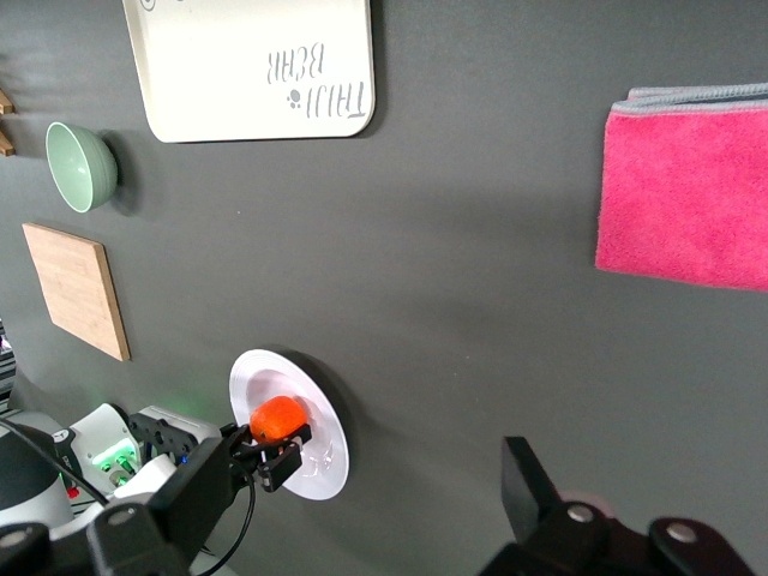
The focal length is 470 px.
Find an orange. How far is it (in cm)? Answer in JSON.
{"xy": [281, 414], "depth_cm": 59.0}
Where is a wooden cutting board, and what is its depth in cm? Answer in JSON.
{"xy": [70, 263], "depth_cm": 92.3}
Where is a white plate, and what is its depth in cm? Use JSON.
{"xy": [265, 375], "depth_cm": 62.8}
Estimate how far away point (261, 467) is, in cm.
54.0
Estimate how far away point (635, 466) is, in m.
0.387
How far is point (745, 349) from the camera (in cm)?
31.7
